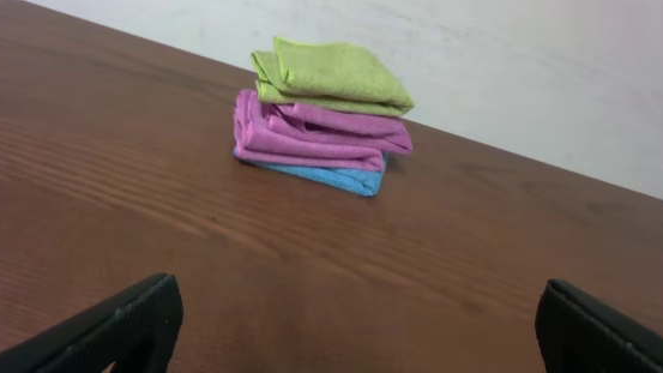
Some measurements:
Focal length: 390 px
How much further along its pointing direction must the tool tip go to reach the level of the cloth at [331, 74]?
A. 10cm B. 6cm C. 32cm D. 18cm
C
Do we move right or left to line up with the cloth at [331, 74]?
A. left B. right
A
